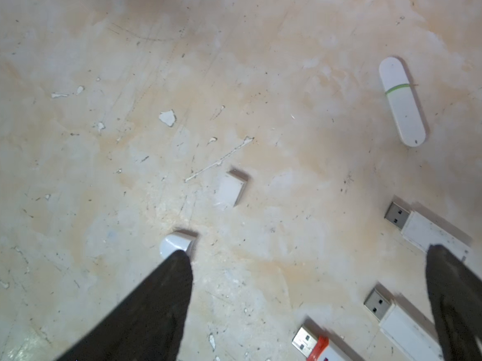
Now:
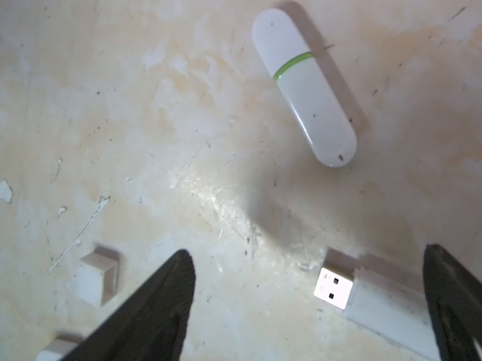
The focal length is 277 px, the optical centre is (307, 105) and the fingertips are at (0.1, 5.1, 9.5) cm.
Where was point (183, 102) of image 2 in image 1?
[323, 92]
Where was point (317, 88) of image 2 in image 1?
[410, 103]
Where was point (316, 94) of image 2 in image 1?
[409, 106]
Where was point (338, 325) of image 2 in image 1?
[391, 245]
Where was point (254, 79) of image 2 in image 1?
[370, 91]
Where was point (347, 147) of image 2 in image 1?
[420, 137]
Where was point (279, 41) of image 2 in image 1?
[394, 74]
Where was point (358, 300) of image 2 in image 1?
[411, 224]
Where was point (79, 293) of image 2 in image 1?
[216, 195]
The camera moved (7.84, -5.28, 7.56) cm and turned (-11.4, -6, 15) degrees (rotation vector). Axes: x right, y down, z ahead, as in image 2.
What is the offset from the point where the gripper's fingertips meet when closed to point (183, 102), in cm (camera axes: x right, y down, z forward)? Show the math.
Match in image 1: (323, 92)
Lens distortion: small
With the camera's turn undone = (323, 92) rotated by (11.4, 6, -15) degrees = (342, 28)
Shift in x = 342 − 183 = 159 px
Pixels from centre = 342 − 307 = 35 px
Depth = (focal length × move right − pixels from centre × move ahead) / shift = (277 × 7.84 − 35 × 7.56) / 159 = (2171.68 − 264.6) / 159 = 1907.08 / 159 = 12.0 cm
Right of the camera = (x − centre x) × depth / focal length = (183 − 307) × 12.0 / 277 = -5.4 cm
Down from the camera = (y − centre y) × depth / focal length = (102 − 105) × 12.0 / 277 = -0.1 cm
Offset = (right, down, depth) − fingertips = (-5.4, -0.1, 12.0) − (0.1, 5.1, 9.5) = (-5.5, -5.2, 2.5) cm
Between the fingers? no
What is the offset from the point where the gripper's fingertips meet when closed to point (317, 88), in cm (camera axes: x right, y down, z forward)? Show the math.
Match in image 1: (410, 103)
Lens distortion: small
With the camera's turn undone = (410, 103) rotated by (11.4, 6, -15) degrees = (436, 13)
Shift in x = 436 − 317 = 119 px
Pixels from centre = 436 − 307 = 129 px
Depth = (focal length × move right − pixels from centre × move ahead) / shift = (277 × 7.84 − 129 × 7.56) / 119 = (2171.68 − 975.24) / 119 = 1196.44 / 119 = 10.1 cm
Right of the camera = (x − centre x) × depth / focal length = (317 − 307) × 10.1 / 277 = 0.4 cm
Down from the camera = (y − centre y) × depth / focal length = (88 − 105) × 10.1 / 277 = -0.6 cm
Offset = (right, down, depth) − fingertips = (0.4, -0.6, 10.1) − (0.1, 5.1, 9.5) = (0.3, -5.7, 0.6) cm
Between the fingers? no
